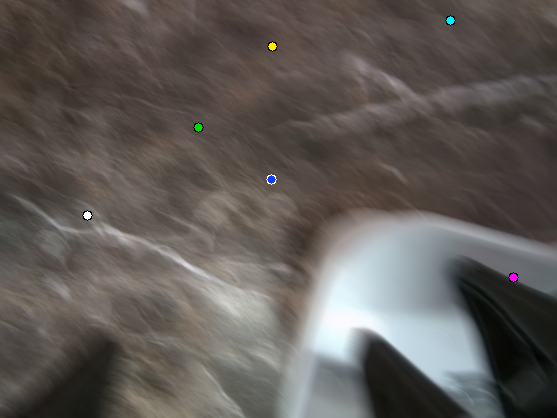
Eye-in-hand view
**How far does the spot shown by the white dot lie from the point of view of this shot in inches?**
7.3in

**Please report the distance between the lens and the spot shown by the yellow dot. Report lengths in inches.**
7.0in

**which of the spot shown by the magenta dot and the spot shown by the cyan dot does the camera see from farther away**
The spot shown by the magenta dot

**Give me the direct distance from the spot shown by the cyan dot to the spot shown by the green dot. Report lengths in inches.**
7.1in

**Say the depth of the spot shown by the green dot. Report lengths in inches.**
7.2in

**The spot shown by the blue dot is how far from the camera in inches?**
7.6in

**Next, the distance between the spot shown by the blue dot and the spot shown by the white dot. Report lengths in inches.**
5.9in

